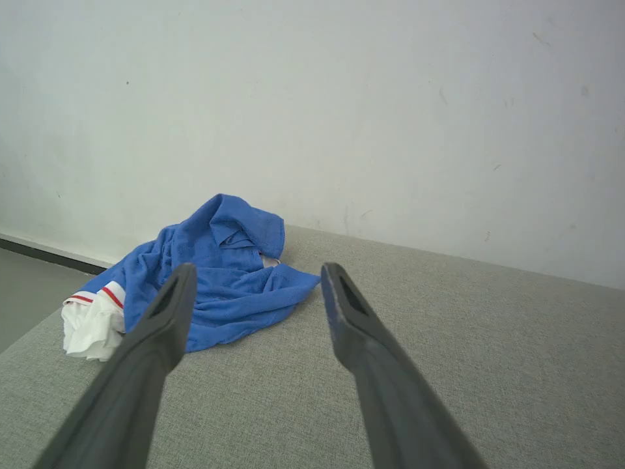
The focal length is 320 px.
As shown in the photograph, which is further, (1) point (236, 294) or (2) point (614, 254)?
(2) point (614, 254)

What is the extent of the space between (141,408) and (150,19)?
0.77m

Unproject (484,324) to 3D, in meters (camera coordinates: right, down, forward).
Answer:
(0.177, 0.094, 0.361)

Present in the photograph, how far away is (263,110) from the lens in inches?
25.06

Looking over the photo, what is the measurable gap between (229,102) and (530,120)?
53.5 centimetres

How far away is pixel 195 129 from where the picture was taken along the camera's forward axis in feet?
2.24

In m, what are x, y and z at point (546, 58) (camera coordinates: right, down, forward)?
(0.354, -0.266, 0.513)

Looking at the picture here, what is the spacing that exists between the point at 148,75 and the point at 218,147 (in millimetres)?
217

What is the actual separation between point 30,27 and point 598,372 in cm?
117.2

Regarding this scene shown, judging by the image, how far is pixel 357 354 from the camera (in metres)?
0.08

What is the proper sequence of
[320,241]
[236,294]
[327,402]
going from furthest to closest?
[320,241] > [236,294] > [327,402]

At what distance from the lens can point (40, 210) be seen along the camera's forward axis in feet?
3.01

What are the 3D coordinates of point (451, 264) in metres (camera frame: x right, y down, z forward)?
(0.198, 0.042, 0.494)

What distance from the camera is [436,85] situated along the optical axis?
0.56m

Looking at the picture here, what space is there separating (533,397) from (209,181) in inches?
26.25

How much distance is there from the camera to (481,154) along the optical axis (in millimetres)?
591

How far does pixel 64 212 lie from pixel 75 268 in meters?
0.21

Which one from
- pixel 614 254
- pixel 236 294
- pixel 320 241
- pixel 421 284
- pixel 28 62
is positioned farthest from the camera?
pixel 28 62

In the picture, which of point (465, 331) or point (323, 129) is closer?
point (465, 331)

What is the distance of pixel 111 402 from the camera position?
0.06 m

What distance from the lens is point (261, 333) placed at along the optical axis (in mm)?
316

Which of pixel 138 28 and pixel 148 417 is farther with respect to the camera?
pixel 138 28

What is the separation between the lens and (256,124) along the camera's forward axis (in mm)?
652
